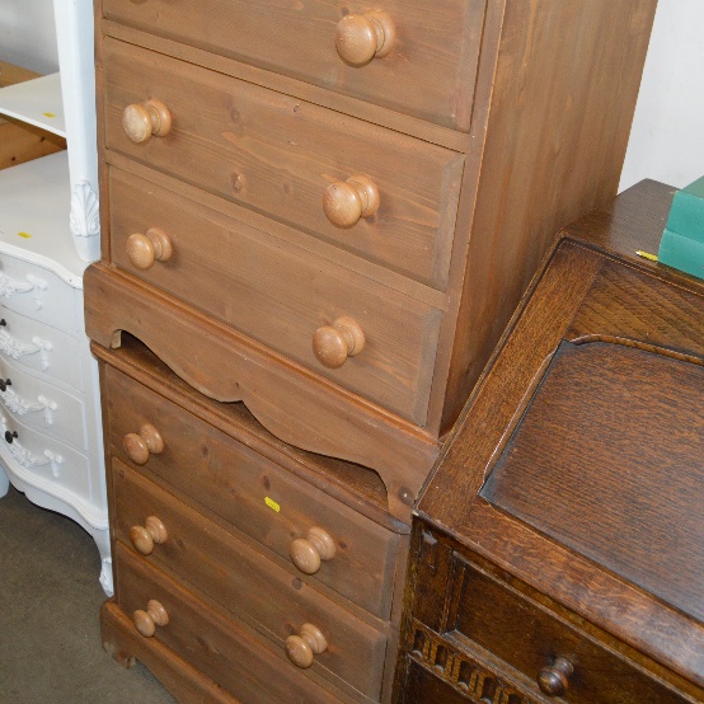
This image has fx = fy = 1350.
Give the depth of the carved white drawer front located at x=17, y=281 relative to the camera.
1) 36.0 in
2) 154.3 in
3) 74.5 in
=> 3)
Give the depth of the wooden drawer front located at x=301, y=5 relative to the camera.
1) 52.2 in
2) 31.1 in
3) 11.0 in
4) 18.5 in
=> 1)
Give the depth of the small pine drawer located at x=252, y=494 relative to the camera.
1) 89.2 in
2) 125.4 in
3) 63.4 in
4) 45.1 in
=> 3)
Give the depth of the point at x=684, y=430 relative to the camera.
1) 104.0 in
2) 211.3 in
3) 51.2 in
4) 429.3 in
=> 3)
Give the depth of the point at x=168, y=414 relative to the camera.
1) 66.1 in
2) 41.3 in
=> 1)
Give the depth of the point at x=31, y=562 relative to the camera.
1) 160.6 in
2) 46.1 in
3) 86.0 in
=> 3)
